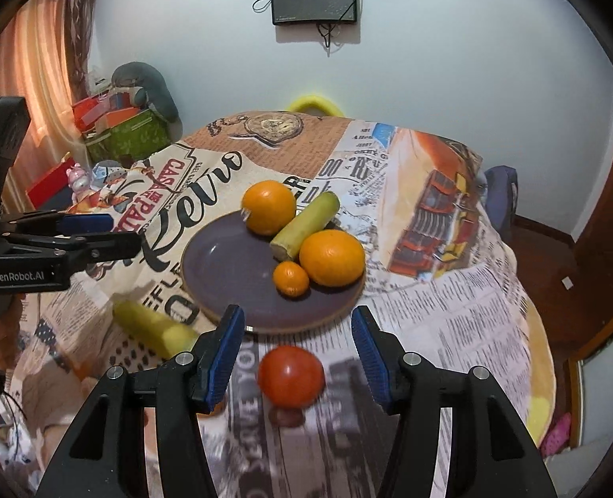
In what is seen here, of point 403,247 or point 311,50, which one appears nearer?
point 403,247

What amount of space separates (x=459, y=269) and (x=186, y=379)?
0.959 ft

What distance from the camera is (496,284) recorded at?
0.232 meters

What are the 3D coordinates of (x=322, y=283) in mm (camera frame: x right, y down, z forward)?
(15, 32, 230)

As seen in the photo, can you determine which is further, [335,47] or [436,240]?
[335,47]

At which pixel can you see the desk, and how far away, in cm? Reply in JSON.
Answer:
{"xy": [442, 299], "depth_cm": 22.8}

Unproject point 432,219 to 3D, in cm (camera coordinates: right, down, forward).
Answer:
(17.9, -4.2, 31.5)

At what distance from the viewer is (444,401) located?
0.061 metres

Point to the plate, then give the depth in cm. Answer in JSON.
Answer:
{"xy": [224, 266], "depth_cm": 25.7}

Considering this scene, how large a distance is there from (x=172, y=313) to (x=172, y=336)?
57 mm

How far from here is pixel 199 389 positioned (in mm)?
63

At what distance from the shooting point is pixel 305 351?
0.545ft

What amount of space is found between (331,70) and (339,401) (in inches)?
50.67

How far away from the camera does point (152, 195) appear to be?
0.353 metres

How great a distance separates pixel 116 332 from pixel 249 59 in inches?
53.18

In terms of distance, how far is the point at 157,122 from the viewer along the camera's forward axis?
121.7 cm

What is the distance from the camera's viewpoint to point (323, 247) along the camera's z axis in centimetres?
22.7

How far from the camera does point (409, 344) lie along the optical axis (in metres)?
0.197

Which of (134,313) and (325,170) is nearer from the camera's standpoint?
(134,313)
